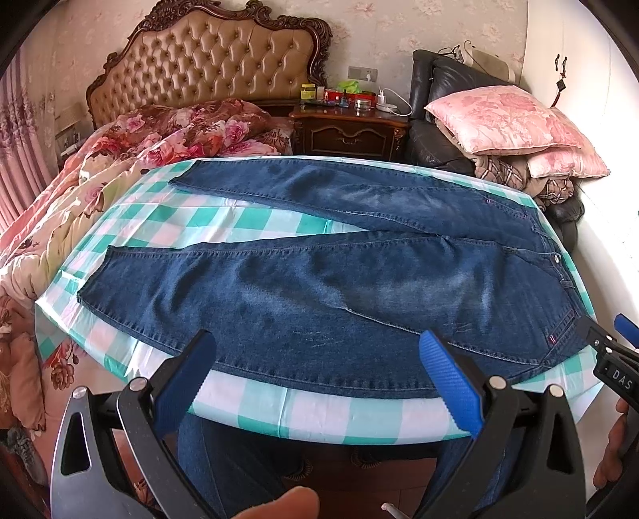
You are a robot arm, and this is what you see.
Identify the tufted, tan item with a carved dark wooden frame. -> It is the headboard of a bed.
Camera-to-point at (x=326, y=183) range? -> roughly 20.1 inches
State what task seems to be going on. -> Folding a pair of jeans
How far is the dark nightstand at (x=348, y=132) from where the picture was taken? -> roughly 42.0 inches
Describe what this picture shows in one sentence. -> A pair of dark blue jeans lies on a table with a green and white checked cloth in a bedroom, with black and blue grippers reaching in from the near side.
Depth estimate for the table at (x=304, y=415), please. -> roughly 8.7 inches
